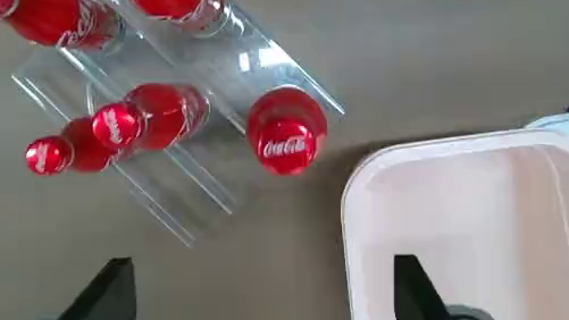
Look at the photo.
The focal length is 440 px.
jaw tips to the pink basket at [351, 252] forward along the tool axis ... 0.230 meters
L/R of the pink basket at [351, 252] w.r.t. gripper ... right
